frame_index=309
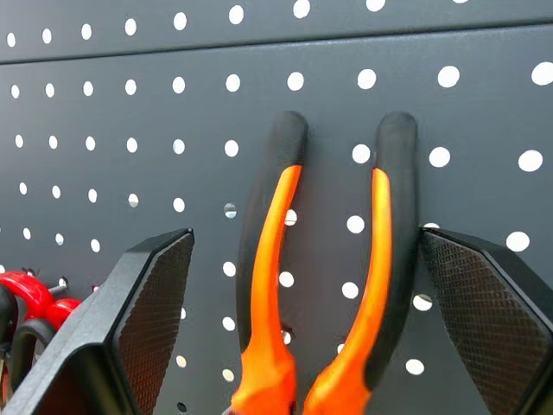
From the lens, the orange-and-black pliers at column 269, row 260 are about 9.9 cm away.
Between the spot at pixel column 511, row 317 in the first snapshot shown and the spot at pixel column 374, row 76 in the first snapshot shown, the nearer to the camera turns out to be the spot at pixel column 511, row 317 in the first snapshot shown.
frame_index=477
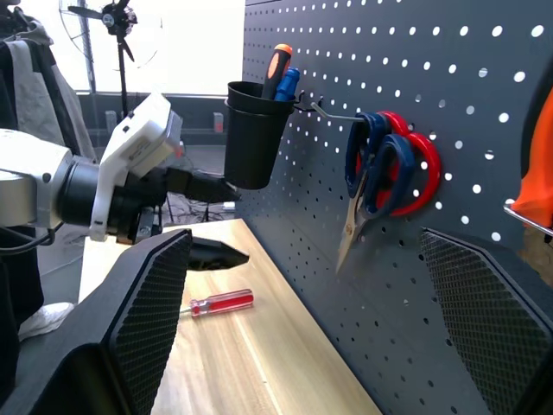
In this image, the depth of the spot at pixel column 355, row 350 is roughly 37.8 cm.
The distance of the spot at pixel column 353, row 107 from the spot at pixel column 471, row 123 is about 13.4 cm.
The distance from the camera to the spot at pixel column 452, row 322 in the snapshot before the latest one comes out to 8.3 cm.
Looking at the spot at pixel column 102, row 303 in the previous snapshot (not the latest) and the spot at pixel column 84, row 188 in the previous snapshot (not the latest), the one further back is the spot at pixel column 84, row 188 in the previous snapshot (not the latest).
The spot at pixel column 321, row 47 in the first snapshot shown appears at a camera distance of 11.3 cm.
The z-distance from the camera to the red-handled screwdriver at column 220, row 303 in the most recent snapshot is 45.1 cm.
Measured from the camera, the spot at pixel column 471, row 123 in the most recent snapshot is 22.3 cm away.
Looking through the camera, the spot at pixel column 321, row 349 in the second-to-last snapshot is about 12.5 cm away.
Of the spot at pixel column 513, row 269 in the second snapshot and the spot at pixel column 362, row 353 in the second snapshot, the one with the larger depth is the spot at pixel column 362, row 353 in the second snapshot.
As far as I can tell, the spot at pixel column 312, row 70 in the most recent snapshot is 40.5 cm from the camera.
